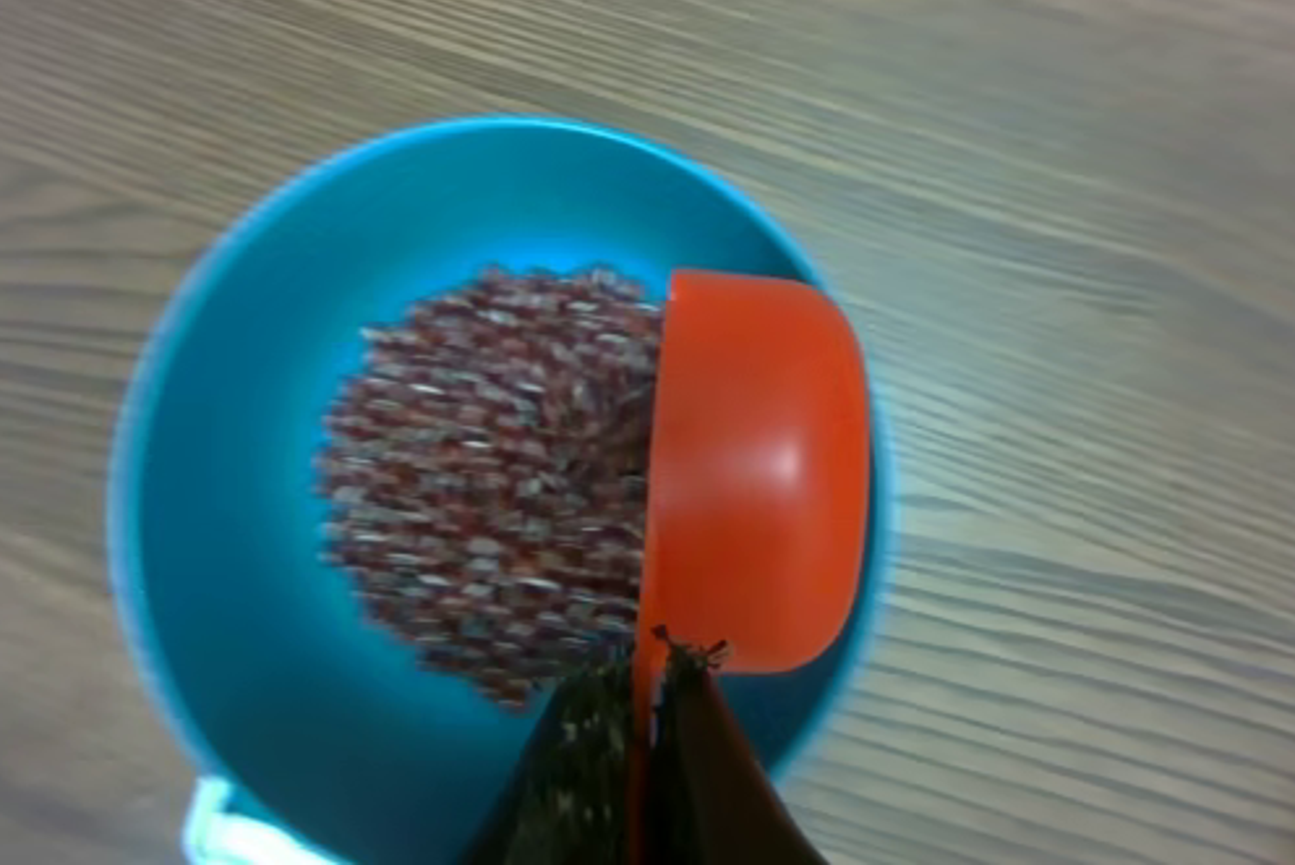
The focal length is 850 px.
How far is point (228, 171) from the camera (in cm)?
29.9
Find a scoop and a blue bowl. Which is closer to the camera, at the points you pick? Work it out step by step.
Scoop: pixel (761, 390), depth ~ 11.7 cm
Blue bowl: pixel (366, 748), depth ~ 20.2 cm
Compare the depths: 11.7 < 20.2
Answer: scoop
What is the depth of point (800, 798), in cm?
26.7
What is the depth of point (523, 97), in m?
0.299
